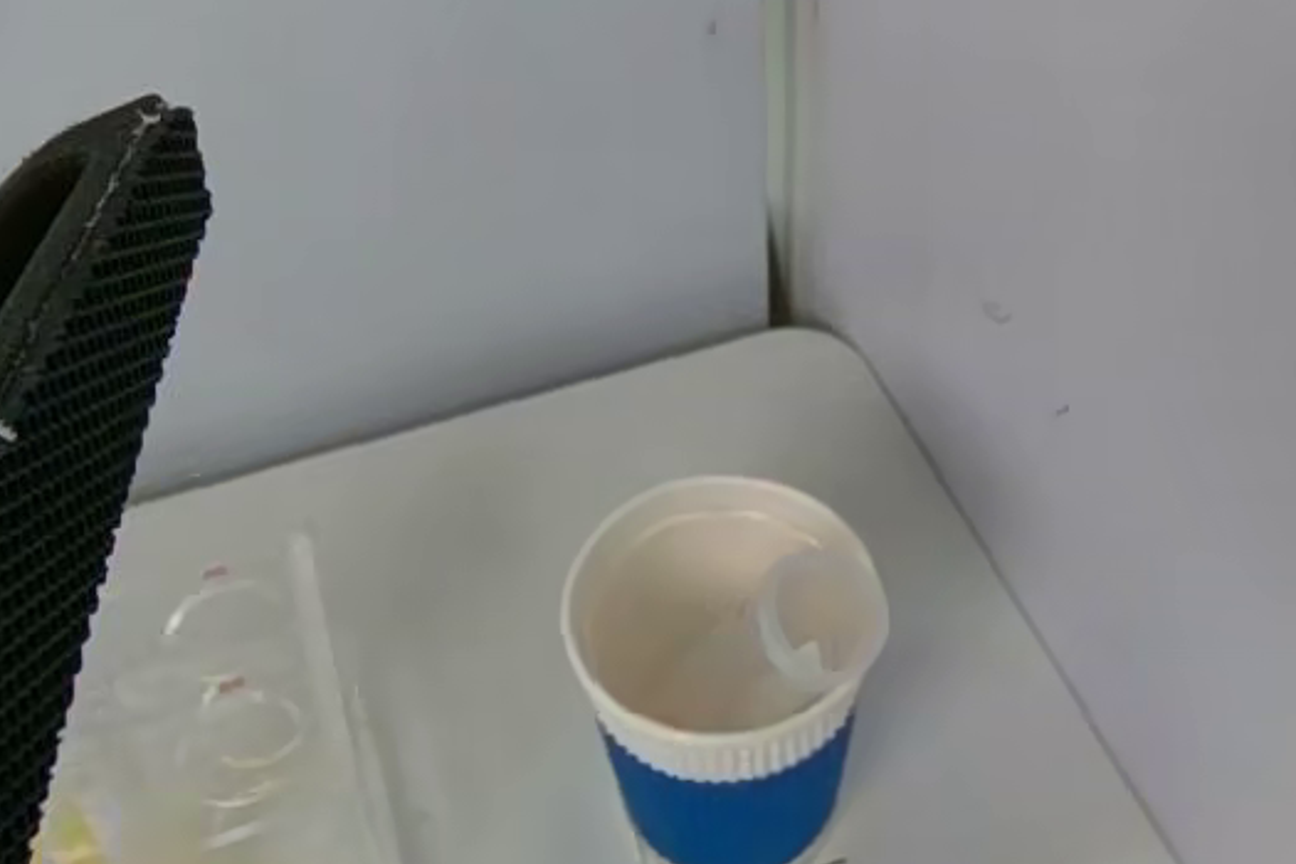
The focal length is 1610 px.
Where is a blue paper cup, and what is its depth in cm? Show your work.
Position in the image: (724, 726)
Edges: (672, 481), (811, 848)
Size in pixels = √((811 - 672)² + (848 - 481)²) = 392 px
Actual size ≈ 10.2 cm
Distance = focal length · actual size / size in pixels = 1610 · 10.2 / 392 = 41.9 cm
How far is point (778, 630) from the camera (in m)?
0.387
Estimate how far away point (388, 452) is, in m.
0.556
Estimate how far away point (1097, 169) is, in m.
0.371
